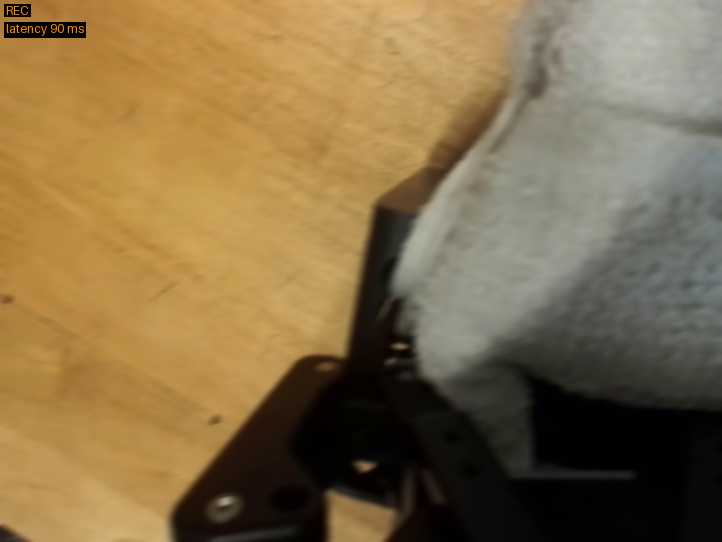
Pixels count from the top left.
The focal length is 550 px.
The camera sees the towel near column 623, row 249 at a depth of 9.7 centimetres.
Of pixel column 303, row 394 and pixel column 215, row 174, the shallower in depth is pixel column 303, row 394.
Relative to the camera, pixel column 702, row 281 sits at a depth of 9.3 centimetres.
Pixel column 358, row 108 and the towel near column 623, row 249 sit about 17.7 centimetres from each other.
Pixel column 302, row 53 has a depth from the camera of 25.2 centimetres.
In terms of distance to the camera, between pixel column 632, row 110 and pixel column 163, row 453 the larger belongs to pixel column 163, row 453.
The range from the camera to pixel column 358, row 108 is 25.2 centimetres.
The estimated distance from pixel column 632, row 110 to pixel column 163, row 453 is 30.8 centimetres.
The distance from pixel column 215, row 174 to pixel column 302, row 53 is 7.2 centimetres.
